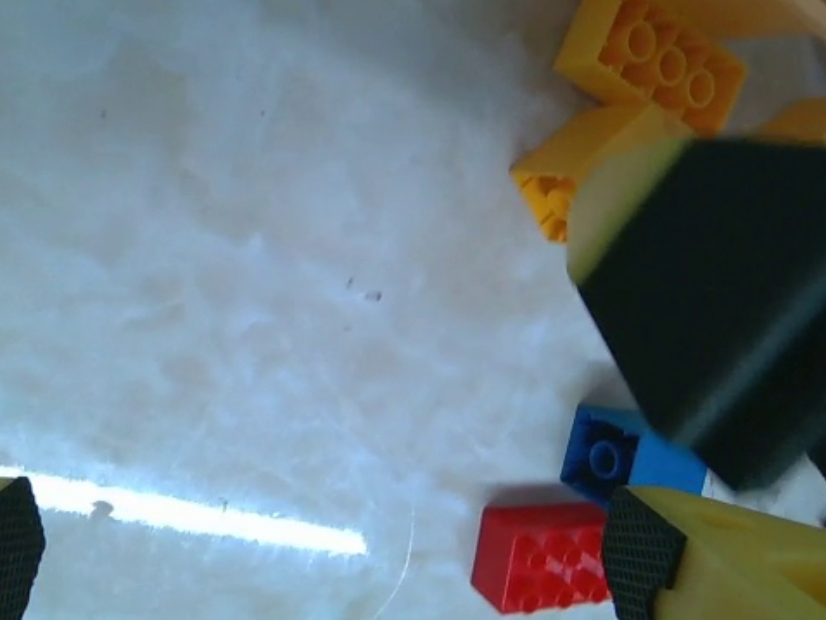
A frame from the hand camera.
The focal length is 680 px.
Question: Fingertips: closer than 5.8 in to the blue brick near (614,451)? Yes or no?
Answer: No

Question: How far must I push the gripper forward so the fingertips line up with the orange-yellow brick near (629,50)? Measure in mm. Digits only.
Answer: 159

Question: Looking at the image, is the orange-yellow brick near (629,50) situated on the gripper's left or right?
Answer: right

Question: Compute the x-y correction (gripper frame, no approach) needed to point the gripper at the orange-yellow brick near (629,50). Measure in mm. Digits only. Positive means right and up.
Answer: [99, 39]

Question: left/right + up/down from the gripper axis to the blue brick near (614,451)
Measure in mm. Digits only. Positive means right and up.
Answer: [107, -97]

